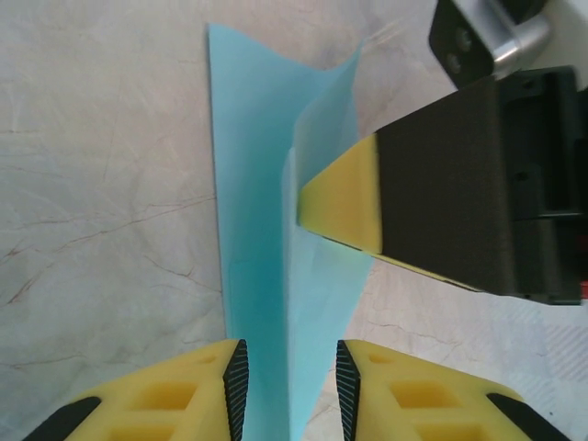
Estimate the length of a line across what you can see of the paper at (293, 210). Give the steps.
Physical span ~ 16.4 cm
Endpoints: (283, 57), (307, 421)
Span in the image = sqrt((307 - 283)**2 + (421 - 57)**2) = 365 px
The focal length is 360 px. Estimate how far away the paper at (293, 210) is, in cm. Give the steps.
Distance from the camera = focal length * physical span / span in the image = 360 * 16.4 / 365 = 16.2 cm
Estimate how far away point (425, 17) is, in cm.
28.6
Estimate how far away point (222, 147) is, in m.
0.142
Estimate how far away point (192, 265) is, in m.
0.127
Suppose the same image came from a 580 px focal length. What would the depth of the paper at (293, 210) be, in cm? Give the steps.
Distance from the camera = focal length * physical span / span in the image = 580 * 16.4 / 365 = 26.1 cm
